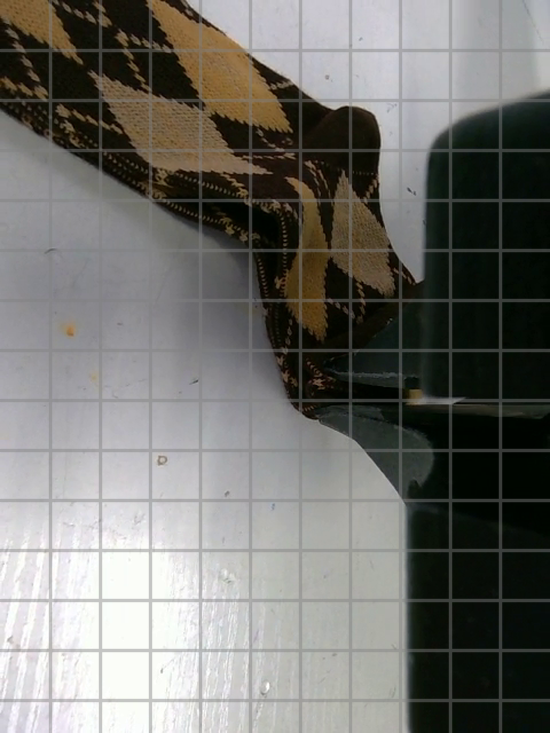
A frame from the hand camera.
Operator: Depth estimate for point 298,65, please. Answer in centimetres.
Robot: 18.5
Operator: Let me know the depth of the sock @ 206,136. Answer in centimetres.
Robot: 14.8
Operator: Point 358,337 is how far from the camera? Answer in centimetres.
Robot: 15.8
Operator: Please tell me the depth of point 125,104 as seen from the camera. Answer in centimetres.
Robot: 13.4
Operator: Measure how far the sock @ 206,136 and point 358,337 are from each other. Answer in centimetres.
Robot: 8.4
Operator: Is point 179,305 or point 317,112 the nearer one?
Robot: point 179,305
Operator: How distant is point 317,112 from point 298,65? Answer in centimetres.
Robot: 2.8
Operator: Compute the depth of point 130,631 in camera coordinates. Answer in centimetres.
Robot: 11.5
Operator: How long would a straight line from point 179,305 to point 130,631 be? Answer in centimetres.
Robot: 9.1
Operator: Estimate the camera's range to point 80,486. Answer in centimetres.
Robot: 11.4
